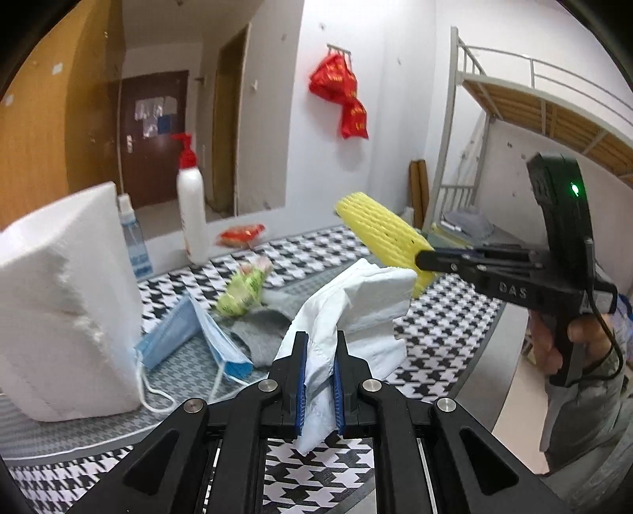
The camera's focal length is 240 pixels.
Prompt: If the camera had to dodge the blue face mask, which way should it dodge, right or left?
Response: right

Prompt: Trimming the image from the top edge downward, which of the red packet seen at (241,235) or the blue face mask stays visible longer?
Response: the blue face mask

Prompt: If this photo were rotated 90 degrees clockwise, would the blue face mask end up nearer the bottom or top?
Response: top

